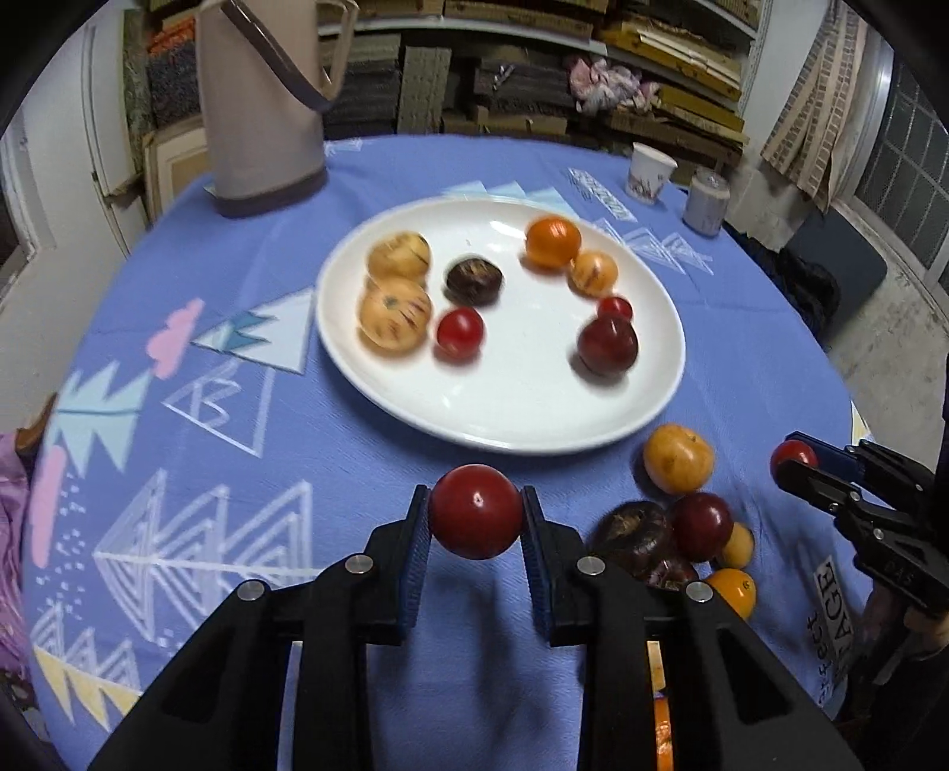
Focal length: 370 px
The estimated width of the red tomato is 3.0 cm.
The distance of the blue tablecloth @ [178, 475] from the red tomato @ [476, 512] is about 19.3 cm.
